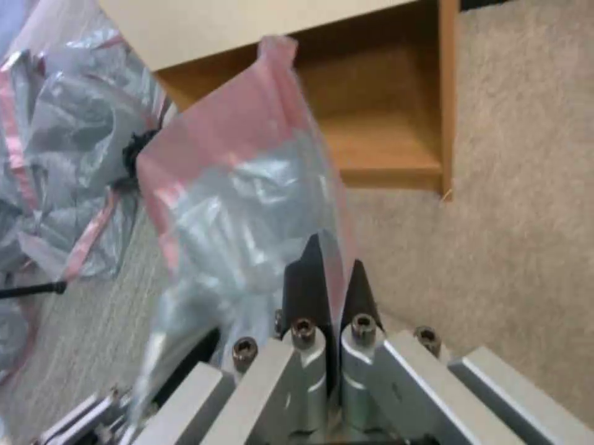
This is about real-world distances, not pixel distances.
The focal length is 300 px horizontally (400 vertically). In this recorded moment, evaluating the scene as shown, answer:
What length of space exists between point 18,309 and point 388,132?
3.167 ft

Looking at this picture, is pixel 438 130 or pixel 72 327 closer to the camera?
pixel 438 130

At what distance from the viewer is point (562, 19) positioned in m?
0.500

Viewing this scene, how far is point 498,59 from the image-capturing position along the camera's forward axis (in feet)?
1.714

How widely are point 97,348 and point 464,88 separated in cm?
86.3

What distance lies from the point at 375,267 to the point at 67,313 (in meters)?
0.784

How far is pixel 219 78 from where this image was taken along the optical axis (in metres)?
0.561

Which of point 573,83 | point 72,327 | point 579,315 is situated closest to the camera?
point 579,315

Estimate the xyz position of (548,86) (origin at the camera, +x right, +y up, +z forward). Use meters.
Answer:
(0.400, 0.166, 0.473)

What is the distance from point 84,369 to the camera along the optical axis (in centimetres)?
67.2

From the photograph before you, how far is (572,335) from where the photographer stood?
363 millimetres

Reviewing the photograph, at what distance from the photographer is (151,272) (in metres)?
0.704

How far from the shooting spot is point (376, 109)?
0.504 metres

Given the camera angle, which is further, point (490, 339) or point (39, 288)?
point (39, 288)

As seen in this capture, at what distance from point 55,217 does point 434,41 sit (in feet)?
2.927

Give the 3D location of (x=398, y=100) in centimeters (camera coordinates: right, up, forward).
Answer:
(16.6, 15.4, 49.3)

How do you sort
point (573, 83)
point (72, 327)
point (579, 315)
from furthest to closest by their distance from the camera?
1. point (72, 327)
2. point (573, 83)
3. point (579, 315)

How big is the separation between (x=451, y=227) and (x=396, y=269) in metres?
0.096

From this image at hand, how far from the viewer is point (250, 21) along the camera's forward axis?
0.342 m

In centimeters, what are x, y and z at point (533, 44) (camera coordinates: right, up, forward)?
(40.2, 23.1, 50.6)

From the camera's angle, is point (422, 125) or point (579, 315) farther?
point (422, 125)

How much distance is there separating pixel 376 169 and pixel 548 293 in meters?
0.256

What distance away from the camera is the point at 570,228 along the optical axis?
1.312ft
